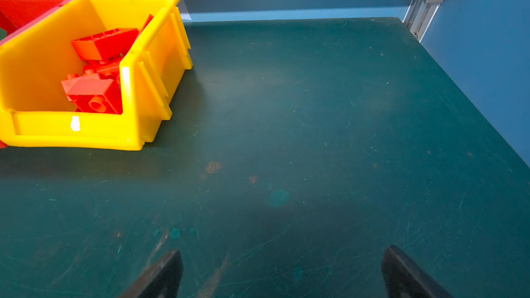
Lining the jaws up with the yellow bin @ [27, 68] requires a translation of 208 mm to the left and 59 mm up.
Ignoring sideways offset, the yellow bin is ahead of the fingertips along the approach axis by 126 mm.
